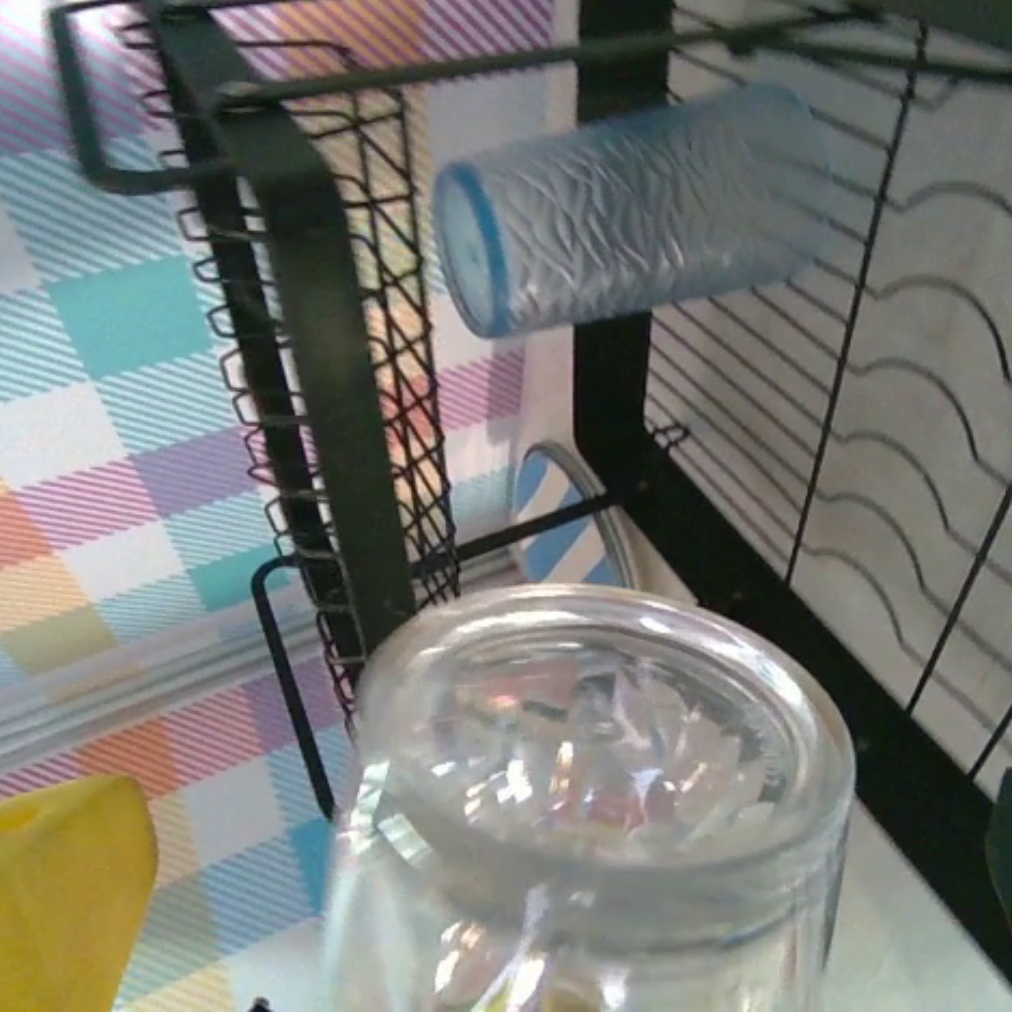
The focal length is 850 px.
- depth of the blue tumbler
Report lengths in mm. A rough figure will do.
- 309 millimeters
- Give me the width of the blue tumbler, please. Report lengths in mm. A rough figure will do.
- 71 millimeters
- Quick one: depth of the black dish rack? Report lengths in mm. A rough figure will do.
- 466 millimeters
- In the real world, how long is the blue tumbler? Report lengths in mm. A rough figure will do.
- 156 millimeters
